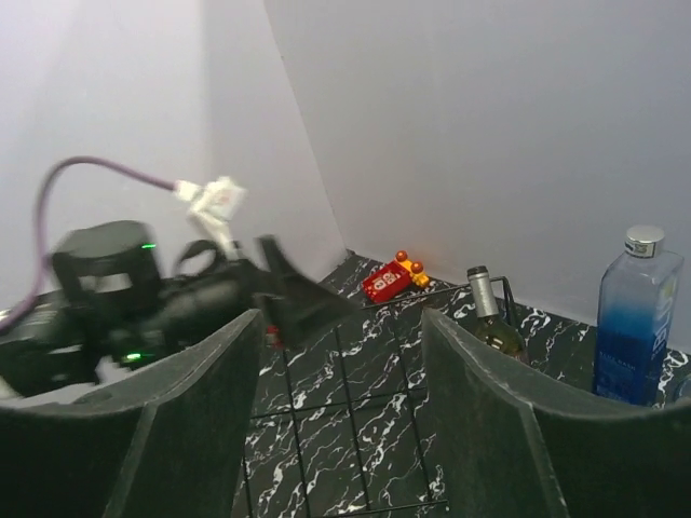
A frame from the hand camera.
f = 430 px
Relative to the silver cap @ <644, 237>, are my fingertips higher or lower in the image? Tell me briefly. In the image, the fingertips appear lower than the silver cap @ <644, 237>.
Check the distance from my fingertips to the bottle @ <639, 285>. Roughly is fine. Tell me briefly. Distance from the fingertips to the bottle @ <639, 285>: 43 cm.
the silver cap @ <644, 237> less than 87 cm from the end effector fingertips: Yes
